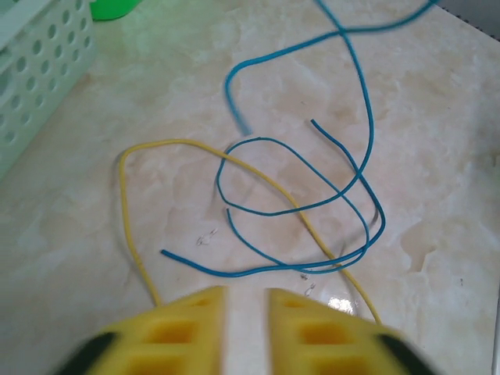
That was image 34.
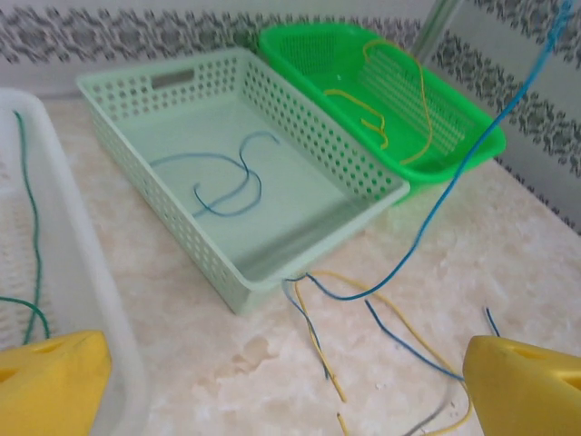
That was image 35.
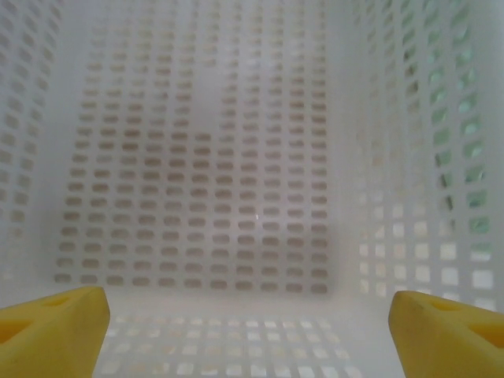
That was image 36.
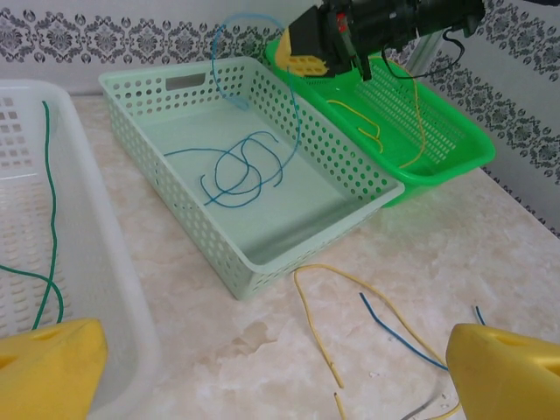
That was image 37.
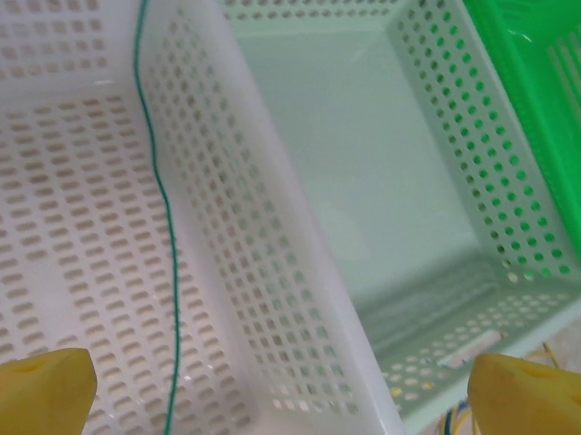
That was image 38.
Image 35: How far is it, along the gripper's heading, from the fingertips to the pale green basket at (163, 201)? 26.5 cm
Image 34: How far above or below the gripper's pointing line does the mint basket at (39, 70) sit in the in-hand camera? 5.7 cm up
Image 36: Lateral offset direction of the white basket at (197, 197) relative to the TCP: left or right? left
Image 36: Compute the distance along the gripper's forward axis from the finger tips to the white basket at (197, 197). 11.4 cm
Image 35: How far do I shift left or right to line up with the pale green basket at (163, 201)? 12.6 cm to the left
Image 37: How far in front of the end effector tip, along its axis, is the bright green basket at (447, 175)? 36.4 cm
